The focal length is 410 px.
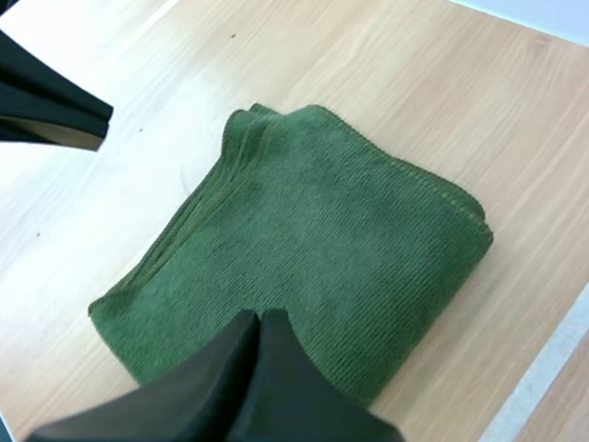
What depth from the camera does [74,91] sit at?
0.513 ft

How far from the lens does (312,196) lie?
0.248 m

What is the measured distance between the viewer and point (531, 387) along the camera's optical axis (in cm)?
20.1

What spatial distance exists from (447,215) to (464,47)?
0.155 meters

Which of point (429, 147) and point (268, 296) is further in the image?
point (429, 147)

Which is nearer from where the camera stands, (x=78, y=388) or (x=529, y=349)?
(x=529, y=349)

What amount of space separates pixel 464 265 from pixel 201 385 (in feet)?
0.575

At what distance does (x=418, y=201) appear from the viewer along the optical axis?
0.221m

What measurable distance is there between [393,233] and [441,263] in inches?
1.16

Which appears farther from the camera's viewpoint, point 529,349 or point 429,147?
point 429,147

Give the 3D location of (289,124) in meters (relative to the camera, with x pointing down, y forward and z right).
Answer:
(-0.064, 0.268, -0.003)

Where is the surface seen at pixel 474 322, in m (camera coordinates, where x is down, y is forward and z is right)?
(0.056, 0.221, 0.100)

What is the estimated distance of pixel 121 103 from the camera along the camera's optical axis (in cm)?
37.8

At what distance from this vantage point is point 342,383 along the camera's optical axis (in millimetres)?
197

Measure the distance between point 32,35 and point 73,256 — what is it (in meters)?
0.311

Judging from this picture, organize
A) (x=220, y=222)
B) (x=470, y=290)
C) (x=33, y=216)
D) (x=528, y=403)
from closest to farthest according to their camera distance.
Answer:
(x=528, y=403), (x=470, y=290), (x=220, y=222), (x=33, y=216)

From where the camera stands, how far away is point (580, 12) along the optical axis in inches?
10.62

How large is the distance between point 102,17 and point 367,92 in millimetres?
325

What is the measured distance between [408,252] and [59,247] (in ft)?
0.895

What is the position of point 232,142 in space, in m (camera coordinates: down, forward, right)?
(-0.055, 0.286, -0.043)

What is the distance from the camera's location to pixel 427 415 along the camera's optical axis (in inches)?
8.29

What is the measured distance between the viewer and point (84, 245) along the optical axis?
0.323 m

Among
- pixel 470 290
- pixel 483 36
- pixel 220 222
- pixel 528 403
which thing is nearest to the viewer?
pixel 528 403
